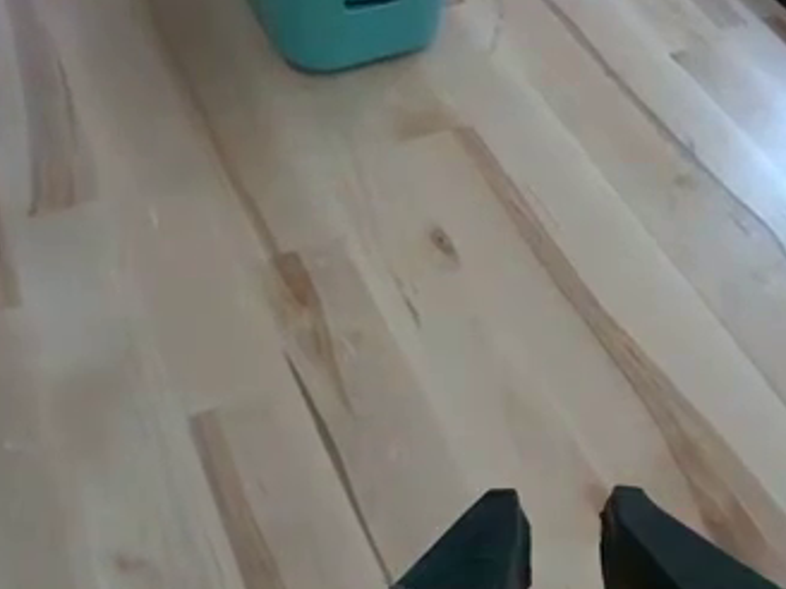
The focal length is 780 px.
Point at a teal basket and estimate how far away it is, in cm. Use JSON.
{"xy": [341, 17], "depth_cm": 37.6}
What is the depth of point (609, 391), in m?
0.317
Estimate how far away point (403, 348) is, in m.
0.320
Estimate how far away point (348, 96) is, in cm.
39.9
